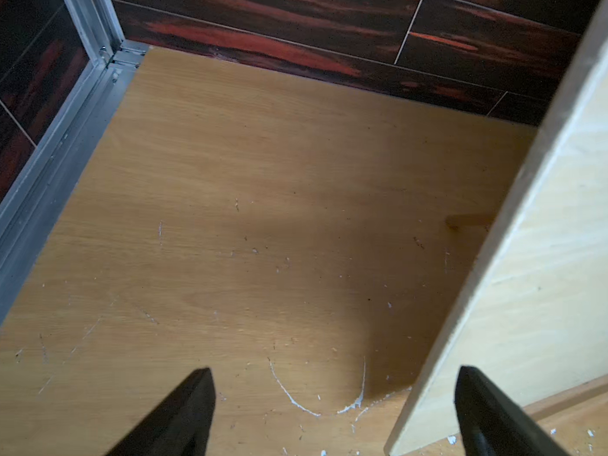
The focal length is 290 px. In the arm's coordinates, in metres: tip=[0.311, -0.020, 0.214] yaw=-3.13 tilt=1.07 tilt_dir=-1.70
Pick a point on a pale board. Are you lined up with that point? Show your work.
Pale board: pixel (600, 281)
Going straight down, the gripper lands at: (276, 409)
Gap right in the picture ≈ 0.146 m
Gap up in the picture ≈ 0.046 m
Picture right, in the arm's axes = (cos(yaw), sin(yaw)) = (cos(-3.13), sin(-3.13)) = (-1.000, -0.012)
Picture up, in the arm's axes = (-sin(yaw), cos(yaw)) = (0.012, -1.000)
Move = gap right * picture right + gap up * picture up = 0.146 * (-1.000, -0.012) + 0.046 * (0.012, -1.000) = (-0.145, -0.048) m
New position = tip + move = (0.311, -0.020) + (-0.145, -0.048) = (0.166, -0.068) m
Length of the move = sqrt((-0.145)^2 + (-0.048)^2) = 0.153 m
Lined up (within 0.02 m)? 0.153 >= 0.02, so no
